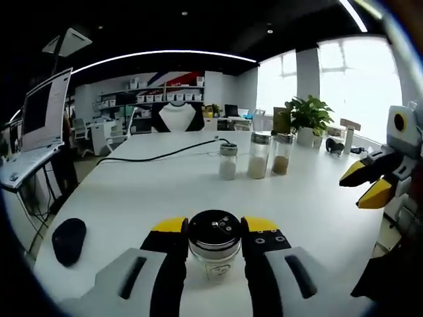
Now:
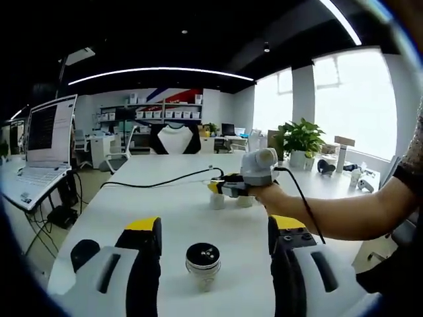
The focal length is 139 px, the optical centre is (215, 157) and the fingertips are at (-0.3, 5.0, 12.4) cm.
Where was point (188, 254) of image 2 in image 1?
[192, 227]
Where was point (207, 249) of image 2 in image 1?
[221, 218]
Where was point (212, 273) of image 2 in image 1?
[229, 257]
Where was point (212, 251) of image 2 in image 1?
[228, 221]
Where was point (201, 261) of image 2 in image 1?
[213, 237]
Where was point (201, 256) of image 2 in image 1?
[212, 229]
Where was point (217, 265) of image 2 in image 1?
[236, 244]
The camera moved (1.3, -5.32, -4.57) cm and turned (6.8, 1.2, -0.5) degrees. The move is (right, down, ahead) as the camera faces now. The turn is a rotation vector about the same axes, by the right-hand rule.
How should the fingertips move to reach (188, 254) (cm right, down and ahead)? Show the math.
Match in image 1: (192, 227)
Lens distortion: too large to triangulate
Depth ≈ 13.8 cm
Right of the camera ≈ -3.3 cm
Down from the camera ≈ 12.0 cm
From the fingertips = (right, down, depth) - fingertips = (-3.3, 12.0, 13.8) - (-0.3, 5.0, 12.4) = (-3.0, 7.0, 1.4) cm
Is that point where the fingertips would close? no
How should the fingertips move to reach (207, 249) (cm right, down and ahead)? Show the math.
Match in image 1: (221, 218)
Lens distortion: too large to triangulate
Depth ≈ 15.1 cm
Right of the camera ≈ -1.0 cm
Down from the camera ≈ 11.9 cm
From the fingertips = (right, down, depth) - fingertips = (-1.0, 11.9, 15.1) - (-0.3, 5.0, 12.4) = (-0.7, 6.9, 2.7) cm
Is that point where the fingertips would close? no
